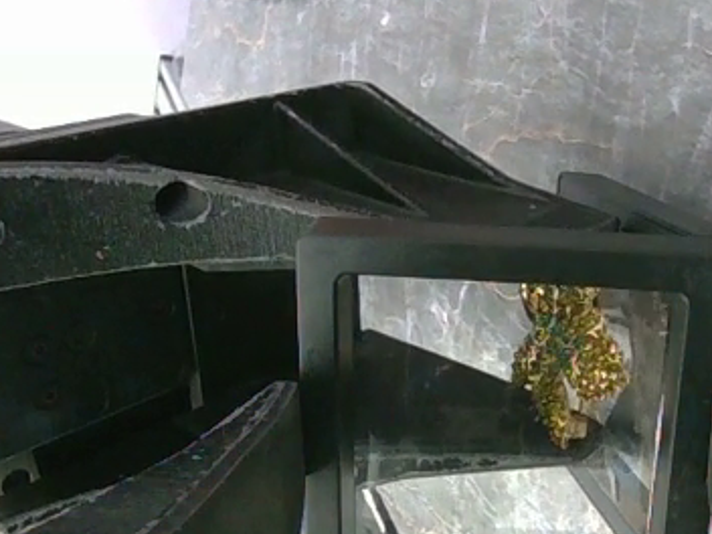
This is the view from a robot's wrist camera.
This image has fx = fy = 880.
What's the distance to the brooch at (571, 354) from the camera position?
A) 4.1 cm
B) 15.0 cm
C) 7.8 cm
B) 15.0 cm
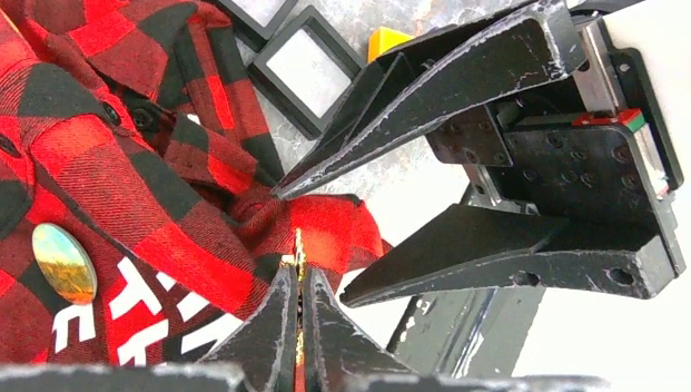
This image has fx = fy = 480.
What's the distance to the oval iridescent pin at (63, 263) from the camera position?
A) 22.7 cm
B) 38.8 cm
A) 22.7 cm
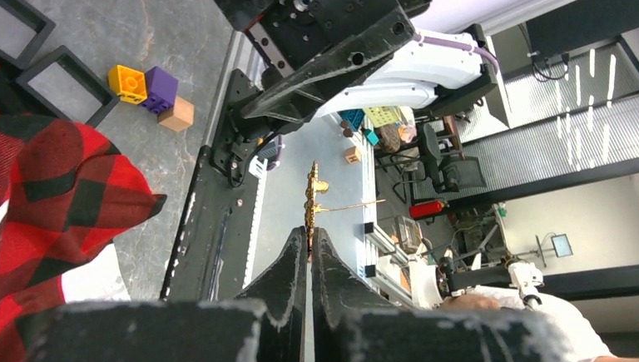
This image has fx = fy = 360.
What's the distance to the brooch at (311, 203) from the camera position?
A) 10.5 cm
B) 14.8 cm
B) 14.8 cm
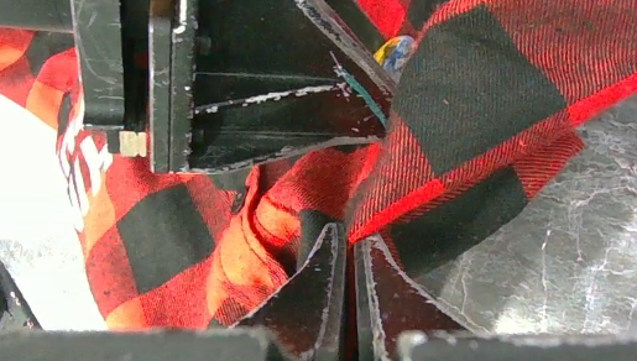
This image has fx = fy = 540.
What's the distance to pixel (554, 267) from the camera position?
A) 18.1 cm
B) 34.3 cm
A) 18.1 cm
